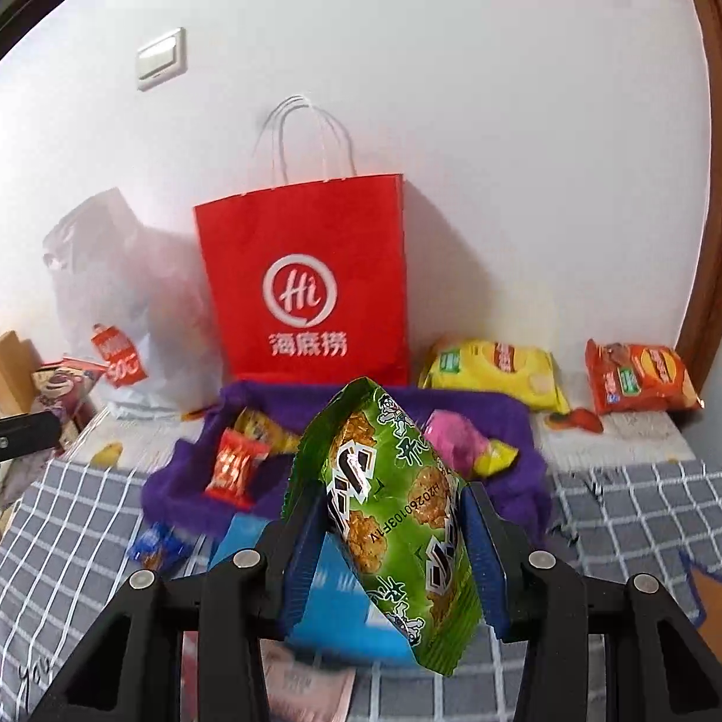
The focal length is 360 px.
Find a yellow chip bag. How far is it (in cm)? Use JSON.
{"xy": [470, 365], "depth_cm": 43.8}
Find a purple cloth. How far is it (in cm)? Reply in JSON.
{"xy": [174, 492], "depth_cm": 28.9}
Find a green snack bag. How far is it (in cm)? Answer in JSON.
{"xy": [392, 492], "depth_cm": 9.7}
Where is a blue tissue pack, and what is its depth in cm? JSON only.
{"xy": [343, 623], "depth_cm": 18.3}
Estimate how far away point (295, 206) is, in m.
0.313
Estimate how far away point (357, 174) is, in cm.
37.6
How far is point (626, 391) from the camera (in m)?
0.411
